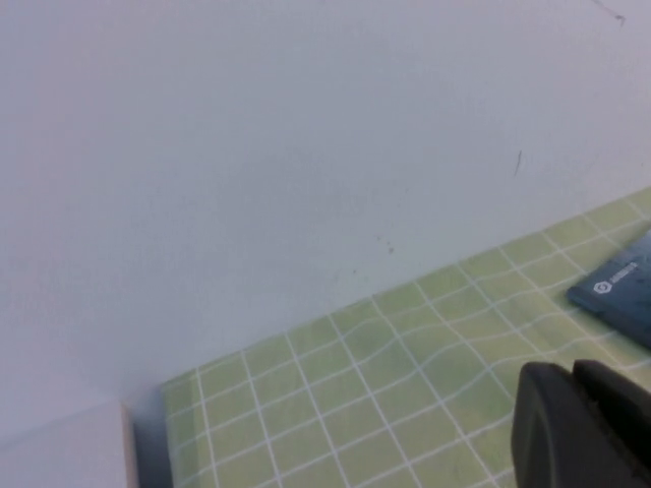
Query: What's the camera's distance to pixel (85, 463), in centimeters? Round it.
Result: 58 cm
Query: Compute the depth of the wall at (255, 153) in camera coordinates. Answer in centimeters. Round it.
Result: 51 cm
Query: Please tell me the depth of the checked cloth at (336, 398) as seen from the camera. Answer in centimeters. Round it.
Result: 56 cm
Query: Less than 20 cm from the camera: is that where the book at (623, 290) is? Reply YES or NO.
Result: NO
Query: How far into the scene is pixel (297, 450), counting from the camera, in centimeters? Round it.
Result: 52 cm
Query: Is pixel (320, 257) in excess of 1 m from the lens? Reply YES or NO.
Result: NO
